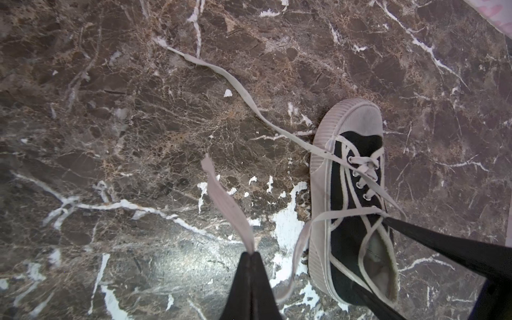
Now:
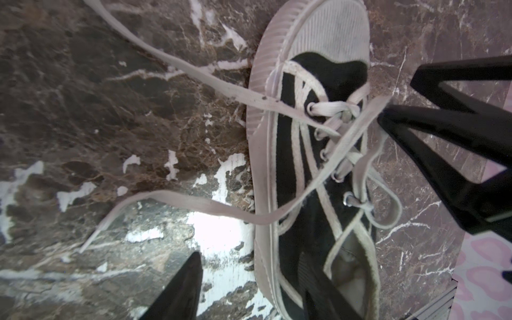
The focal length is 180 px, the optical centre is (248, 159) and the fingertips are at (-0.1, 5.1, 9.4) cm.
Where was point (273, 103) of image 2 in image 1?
[329, 155]
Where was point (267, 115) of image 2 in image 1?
[326, 161]
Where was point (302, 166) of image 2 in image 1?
[346, 189]
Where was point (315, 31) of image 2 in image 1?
[352, 121]
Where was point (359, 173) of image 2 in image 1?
[379, 196]
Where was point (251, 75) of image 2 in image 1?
[314, 139]
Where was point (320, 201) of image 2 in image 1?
[357, 210]
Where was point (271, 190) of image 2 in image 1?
[327, 204]
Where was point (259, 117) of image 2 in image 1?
[320, 161]
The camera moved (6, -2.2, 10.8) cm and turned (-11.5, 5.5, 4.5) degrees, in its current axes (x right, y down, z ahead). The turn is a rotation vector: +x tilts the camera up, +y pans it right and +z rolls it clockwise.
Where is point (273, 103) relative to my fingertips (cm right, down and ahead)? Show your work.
Match in image 1: (329, 155)
Lens distortion: small
Corrected for the turn = (329, 155) rotated by (11.5, -5.5, -4.5) degrees = (309, 113)
Parallax in x = 309 − 273 = 36 px
Pixels from centre = 309 − 248 = 61 px
Depth = (focal length × move right − pixels from centre × move ahead) / parallax = (180 × 6 − 61 × 10.8) / 36 = (1080 − 658.8) / 36 = 421.2 / 36 = 11.7 cm
Right of the camera ≈ 1.6 cm
Down from the camera ≈ -3.4 cm
Offset = (right, down, depth) − fingertips = (1.6, -3.4, 11.7) − (-0.1, 5.1, 9.4) = (1.7, -8.5, 2.3) cm
Would closing now pinch that exact spot? no
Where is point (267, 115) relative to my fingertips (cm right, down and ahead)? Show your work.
Match in image 1: (326, 161)
Lens distortion: small
Corrected for the turn = (326, 161) rotated by (11.5, -5.5, -4.5) degrees = (306, 120)
Parallax in x = 306 − 267 = 39 px
Pixels from centre = 306 − 248 = 58 px
Depth = (focal length × move right − pixels from centre × move ahead) / parallax = (180 × 6 − 58 × 10.8) / 39 = (1080 − 626.4) / 39 = 453.6 / 39 = 11.6 cm
Right of the camera ≈ 1.2 cm
Down from the camera ≈ -2.6 cm
Offset = (right, down, depth) − fingertips = (1.2, -2.6, 11.6) − (-0.1, 5.1, 9.4) = (1.3, -7.7, 2.2) cm
Would closing now pinch that exact spot? no
